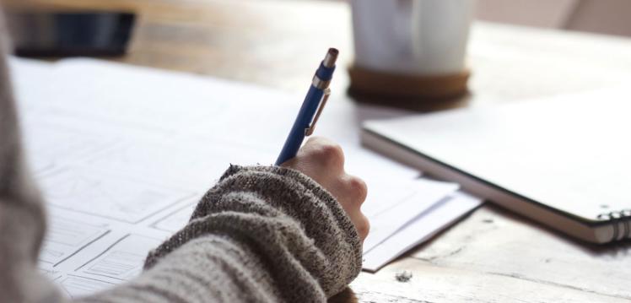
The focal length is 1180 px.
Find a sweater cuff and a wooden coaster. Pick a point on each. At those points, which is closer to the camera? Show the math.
Sweater cuff: pixel (278, 224), depth ≈ 62.0 cm
Wooden coaster: pixel (407, 84), depth ≈ 103.5 cm
Comparison: 62.0 < 103.5
Answer: sweater cuff
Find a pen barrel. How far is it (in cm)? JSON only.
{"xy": [300, 125], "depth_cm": 70.6}
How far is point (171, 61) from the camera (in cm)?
117.3
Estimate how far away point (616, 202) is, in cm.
75.3
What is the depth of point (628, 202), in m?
0.76
